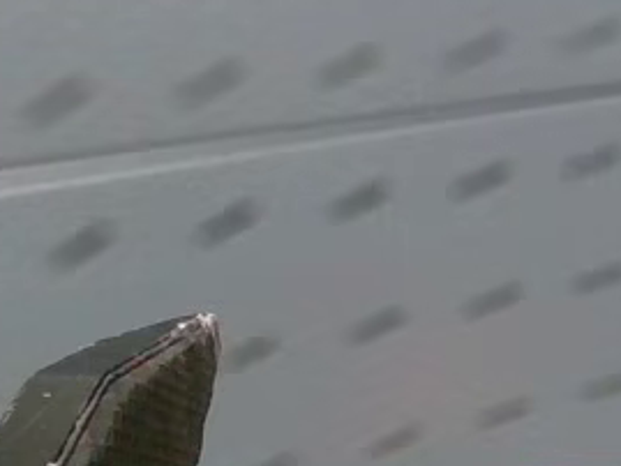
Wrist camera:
pixel (492, 211) distance from viewpoint - 20.4 cm.
distance from camera to pixel (132, 277) - 19.3 cm.
camera depth of pixel (592, 462) - 22.3 cm.
distance between pixel (545, 208) and pixel (592, 462) - 6.8 cm.
Euclidean distance pixel (250, 19) to pixel (146, 271) - 5.5 cm.
